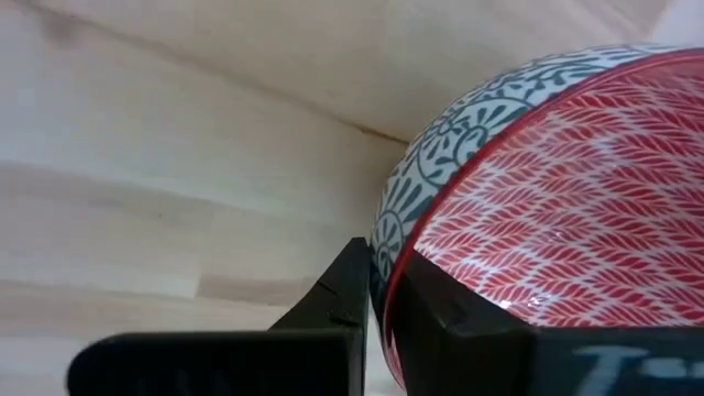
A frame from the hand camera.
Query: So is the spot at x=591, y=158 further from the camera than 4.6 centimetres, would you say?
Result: Yes
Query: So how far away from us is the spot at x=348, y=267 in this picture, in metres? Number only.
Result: 0.082
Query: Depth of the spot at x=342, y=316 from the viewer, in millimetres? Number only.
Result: 61
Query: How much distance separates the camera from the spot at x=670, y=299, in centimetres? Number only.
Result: 12.6
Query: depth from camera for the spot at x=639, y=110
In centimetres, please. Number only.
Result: 10.4
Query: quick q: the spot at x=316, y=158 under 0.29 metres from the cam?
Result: Yes
